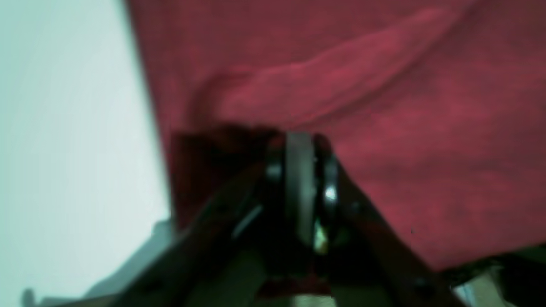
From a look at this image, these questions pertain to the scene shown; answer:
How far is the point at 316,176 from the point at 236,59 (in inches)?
3.01

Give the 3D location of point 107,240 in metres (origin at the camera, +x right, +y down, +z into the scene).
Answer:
(-0.066, 0.035, 0.137)

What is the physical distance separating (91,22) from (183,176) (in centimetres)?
7.3

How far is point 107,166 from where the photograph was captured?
0.460ft

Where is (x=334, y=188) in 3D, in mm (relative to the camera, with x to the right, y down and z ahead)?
(17, 10, 91)

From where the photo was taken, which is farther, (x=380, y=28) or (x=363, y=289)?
(x=380, y=28)

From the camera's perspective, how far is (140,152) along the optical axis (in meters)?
0.14

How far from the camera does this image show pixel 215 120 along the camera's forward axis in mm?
138

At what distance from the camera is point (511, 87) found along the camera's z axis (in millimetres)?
146

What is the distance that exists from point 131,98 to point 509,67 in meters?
0.16

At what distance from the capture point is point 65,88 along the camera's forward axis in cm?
14.7

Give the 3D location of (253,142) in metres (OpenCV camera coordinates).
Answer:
(-0.007, -0.004, 0.137)

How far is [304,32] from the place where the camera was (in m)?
0.15

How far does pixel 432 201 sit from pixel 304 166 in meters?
0.08

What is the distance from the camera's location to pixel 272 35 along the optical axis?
0.15 meters

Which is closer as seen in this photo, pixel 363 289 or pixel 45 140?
pixel 363 289

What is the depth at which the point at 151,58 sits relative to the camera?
0.14 metres

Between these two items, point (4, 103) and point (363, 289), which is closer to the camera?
point (363, 289)

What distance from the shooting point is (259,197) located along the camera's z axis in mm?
91

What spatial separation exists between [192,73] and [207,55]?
1.0cm

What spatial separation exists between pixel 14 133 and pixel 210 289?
0.417 ft
